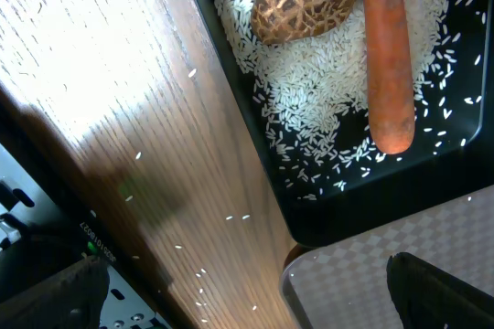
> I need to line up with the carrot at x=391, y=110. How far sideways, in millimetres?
About 91 mm to the right.
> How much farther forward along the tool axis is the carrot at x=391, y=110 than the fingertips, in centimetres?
Approximately 11.4 cm.
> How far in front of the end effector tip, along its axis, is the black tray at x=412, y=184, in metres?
0.141 m along the approach axis.
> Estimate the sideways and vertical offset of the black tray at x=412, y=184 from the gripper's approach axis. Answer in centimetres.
You'd move 13.5 cm to the right and 4.9 cm down.
